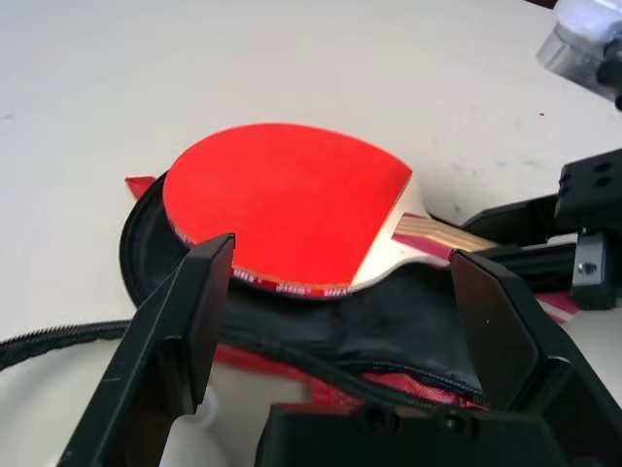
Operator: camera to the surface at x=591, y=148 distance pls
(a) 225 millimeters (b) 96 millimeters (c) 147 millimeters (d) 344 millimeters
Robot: (d)
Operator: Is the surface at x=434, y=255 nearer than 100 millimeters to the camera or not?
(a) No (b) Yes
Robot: (a)
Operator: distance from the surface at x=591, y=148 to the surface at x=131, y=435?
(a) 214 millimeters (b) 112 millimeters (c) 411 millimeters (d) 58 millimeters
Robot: (c)
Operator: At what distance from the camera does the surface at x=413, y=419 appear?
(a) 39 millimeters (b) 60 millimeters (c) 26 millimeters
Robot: (b)
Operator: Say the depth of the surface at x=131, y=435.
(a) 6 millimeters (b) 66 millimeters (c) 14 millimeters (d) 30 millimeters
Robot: (b)
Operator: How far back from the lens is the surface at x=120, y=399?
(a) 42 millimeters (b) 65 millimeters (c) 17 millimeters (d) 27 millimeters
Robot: (b)
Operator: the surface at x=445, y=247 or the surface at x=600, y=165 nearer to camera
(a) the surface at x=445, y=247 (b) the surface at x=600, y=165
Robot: (b)
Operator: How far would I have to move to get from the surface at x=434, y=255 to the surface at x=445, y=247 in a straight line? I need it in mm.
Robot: 7 millimeters
